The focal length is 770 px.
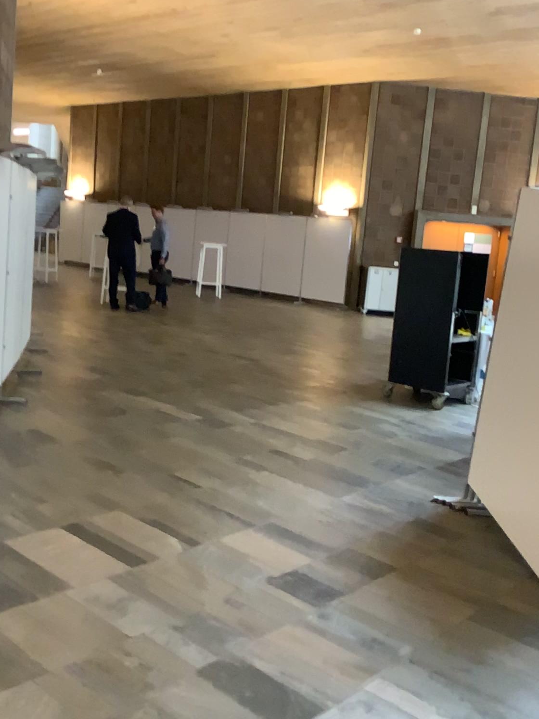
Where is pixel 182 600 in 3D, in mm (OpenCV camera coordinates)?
(-361, 994, 3208)

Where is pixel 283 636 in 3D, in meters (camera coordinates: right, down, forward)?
(0.05, 1.06, 3.00)

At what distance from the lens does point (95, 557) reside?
11.6ft

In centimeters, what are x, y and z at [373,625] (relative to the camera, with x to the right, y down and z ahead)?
(42, 107, 314)

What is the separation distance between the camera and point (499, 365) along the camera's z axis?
4273mm

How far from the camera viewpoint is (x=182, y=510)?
4.20 meters

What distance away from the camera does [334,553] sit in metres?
3.81

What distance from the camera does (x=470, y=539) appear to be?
4.16 m

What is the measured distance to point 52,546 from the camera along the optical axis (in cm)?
359

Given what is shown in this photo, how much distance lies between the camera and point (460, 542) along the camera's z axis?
4090 mm

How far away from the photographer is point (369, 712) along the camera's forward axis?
2597 millimetres

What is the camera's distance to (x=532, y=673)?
2905 millimetres
